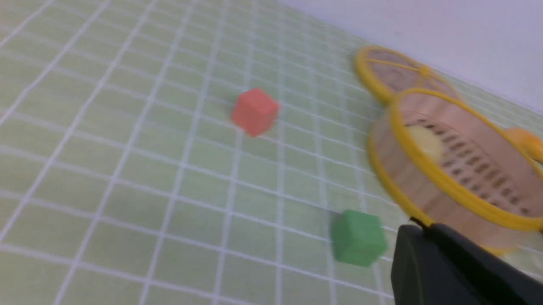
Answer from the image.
By my estimate, the spot at pixel (133, 114) is 36.7 centimetres from the camera.
As the crow flies, the spot at pixel (427, 125) to the spot at pixel (133, 114) is 39.4 centimetres.
The distance from the camera to the spot at pixel (524, 93) is 83.8 centimetres.
As the crow flies, the spot at pixel (135, 271) to the spot at pixel (1, 102) is 18.7 centimetres.
